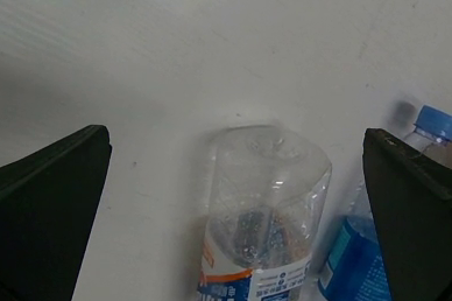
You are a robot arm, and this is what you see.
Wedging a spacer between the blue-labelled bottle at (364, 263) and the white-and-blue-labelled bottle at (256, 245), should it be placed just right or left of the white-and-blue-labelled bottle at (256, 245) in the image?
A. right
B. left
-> A
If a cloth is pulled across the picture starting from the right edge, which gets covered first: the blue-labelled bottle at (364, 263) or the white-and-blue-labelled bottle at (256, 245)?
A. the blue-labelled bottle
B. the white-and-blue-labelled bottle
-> A
